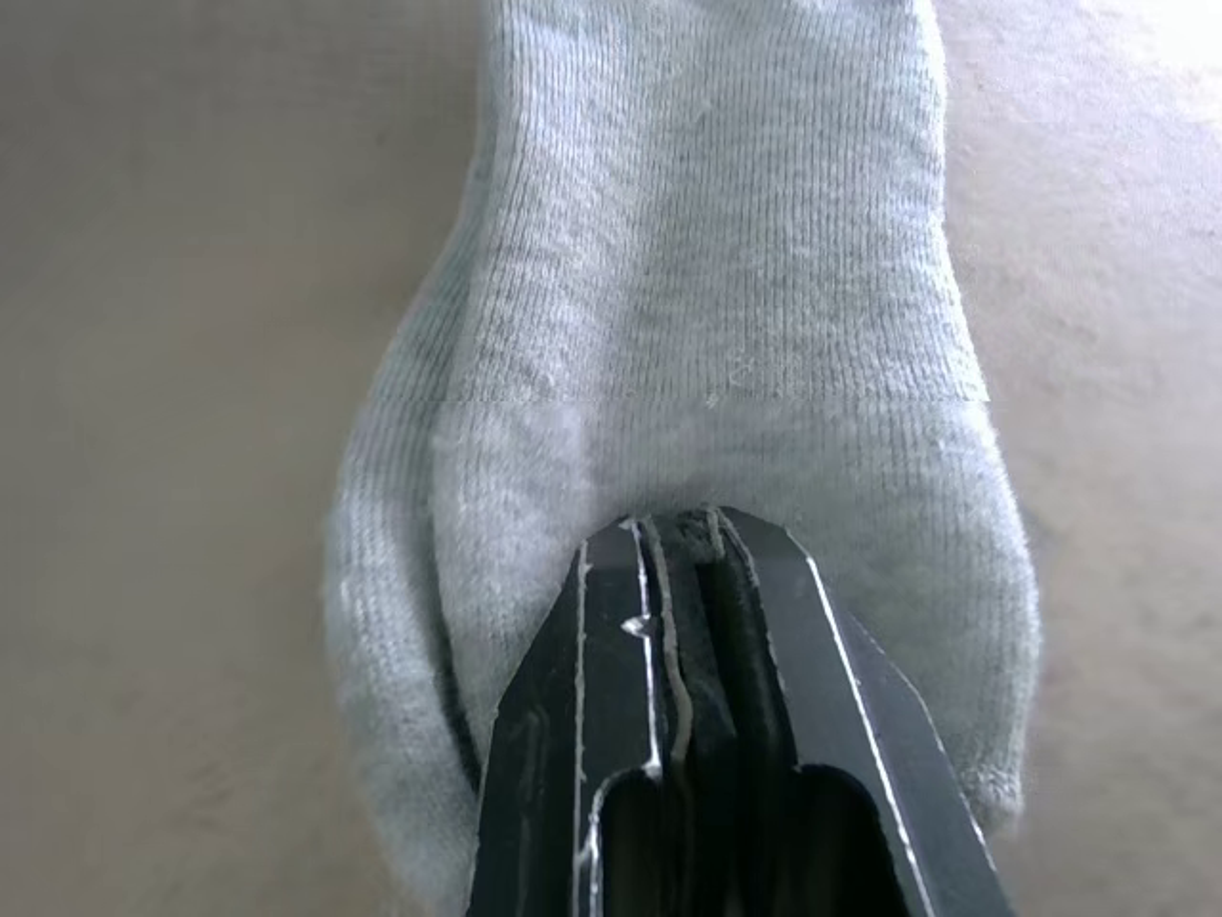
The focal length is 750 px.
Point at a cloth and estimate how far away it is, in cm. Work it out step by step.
Location: (690, 300)
Edge pixels: (340, 479), (978, 372)
Apparent span = sqrt((978 - 340)^2 + (479 - 372)^2) = 647 px
Physical span: about 8.4 cm
Distance from the camera = focal length * physical span / apparent span = 750 * 8.4 / 647 = 9.7 cm
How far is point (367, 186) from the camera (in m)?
0.114
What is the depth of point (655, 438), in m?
0.100
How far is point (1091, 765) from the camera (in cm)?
8.1
